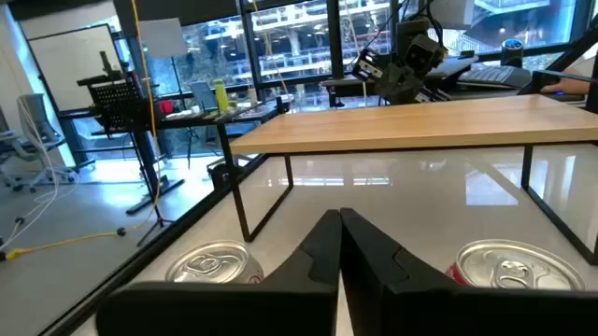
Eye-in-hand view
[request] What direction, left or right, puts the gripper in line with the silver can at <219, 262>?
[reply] Confirmed: left.
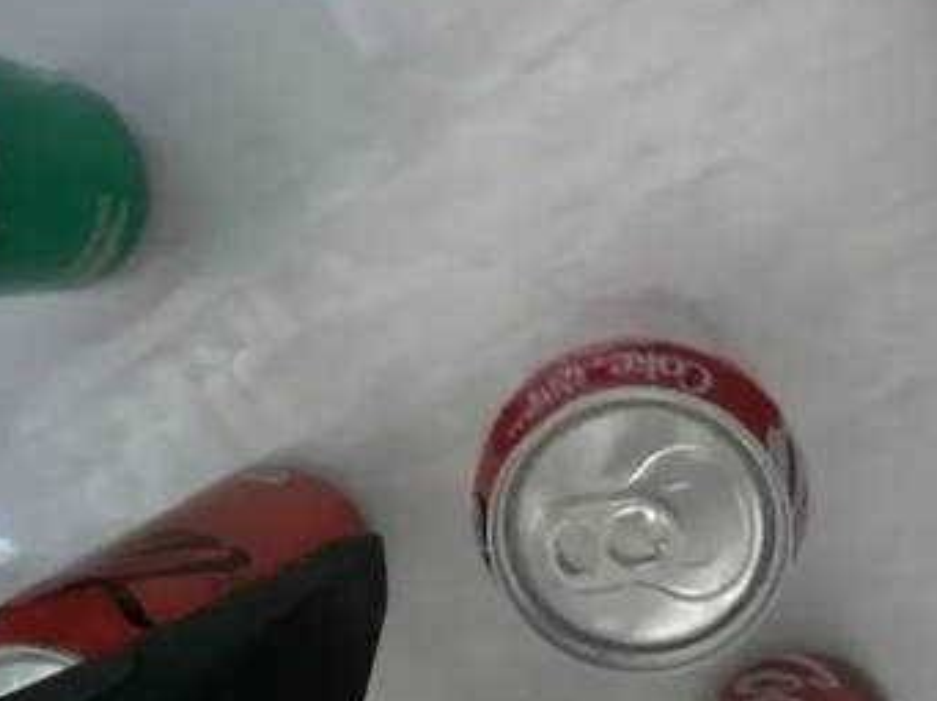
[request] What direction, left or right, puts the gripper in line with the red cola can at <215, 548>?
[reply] Confirmed: left.
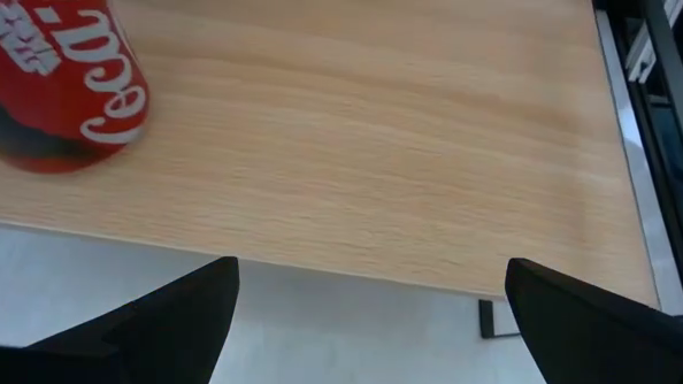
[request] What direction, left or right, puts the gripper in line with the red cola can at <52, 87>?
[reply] Confirmed: left.
